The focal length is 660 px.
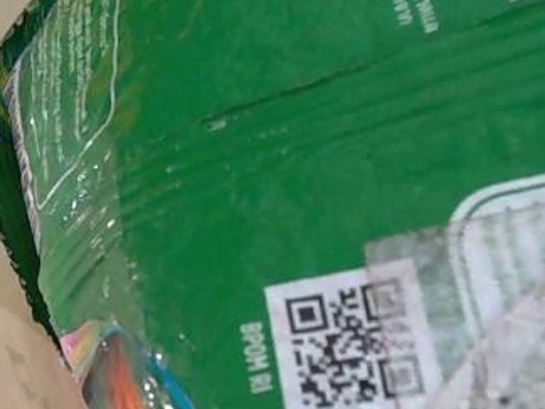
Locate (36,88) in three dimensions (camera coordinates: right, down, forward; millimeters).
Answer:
(-31, -15, 86)

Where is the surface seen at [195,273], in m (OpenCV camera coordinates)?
(-0.007, 0.007, 0.063)

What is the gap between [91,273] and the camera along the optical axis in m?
0.07

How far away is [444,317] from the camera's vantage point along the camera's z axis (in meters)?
0.06

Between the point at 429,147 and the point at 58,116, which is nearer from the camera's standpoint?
the point at 429,147

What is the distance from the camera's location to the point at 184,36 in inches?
2.90

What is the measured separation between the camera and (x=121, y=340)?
0.215 feet

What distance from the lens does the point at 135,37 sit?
7.7 centimetres

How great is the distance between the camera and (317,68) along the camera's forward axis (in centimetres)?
6.7

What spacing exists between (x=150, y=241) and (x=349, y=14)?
0.03m

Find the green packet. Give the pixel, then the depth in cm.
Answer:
[451,157], 5.9 cm

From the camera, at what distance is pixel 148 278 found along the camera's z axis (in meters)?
0.07

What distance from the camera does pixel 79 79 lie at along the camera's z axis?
80mm

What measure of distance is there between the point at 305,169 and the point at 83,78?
3.3 centimetres

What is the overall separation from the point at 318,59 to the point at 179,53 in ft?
0.05

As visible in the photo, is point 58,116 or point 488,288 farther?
point 58,116
